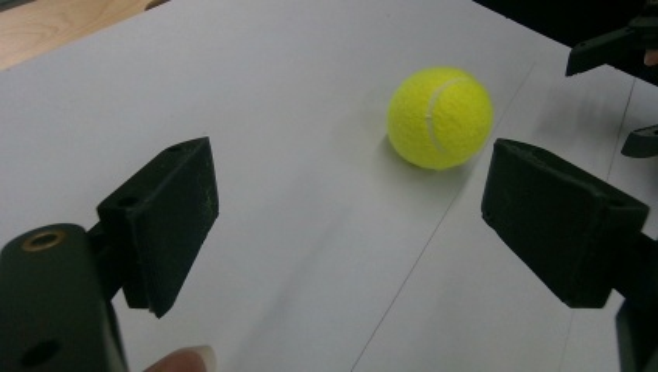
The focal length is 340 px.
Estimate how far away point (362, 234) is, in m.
0.206
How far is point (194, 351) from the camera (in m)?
0.158
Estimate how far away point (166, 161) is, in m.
0.084
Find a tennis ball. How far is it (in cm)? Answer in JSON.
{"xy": [439, 107], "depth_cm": 19.4}
